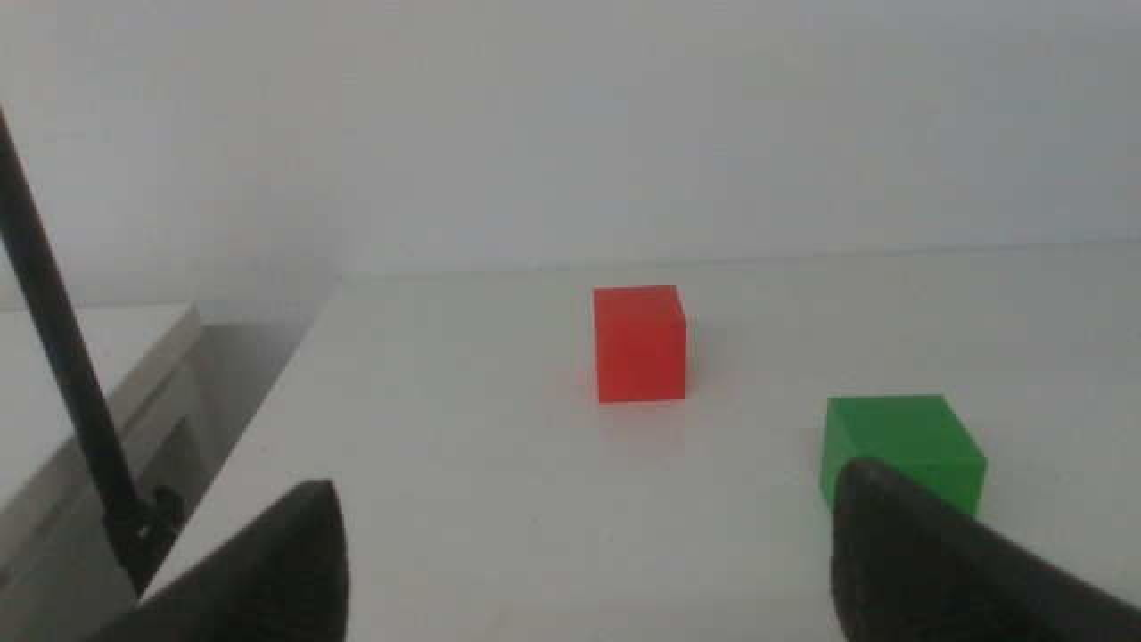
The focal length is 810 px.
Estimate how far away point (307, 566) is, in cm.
10.3
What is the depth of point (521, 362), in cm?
53.2
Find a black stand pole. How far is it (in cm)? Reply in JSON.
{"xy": [72, 384], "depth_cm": 41.1}
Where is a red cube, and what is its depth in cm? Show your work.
Location: (640, 343)
Edge pixels: (639, 288), (643, 400)
Size in pixels = √((643 − 639)² + (400 − 288)²) = 112 px
Real size ≈ 6.9 cm
Depth = focal length × real size / size in pixels = 810 × 6.9 / 112 = 49.9 cm
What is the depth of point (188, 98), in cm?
59.6
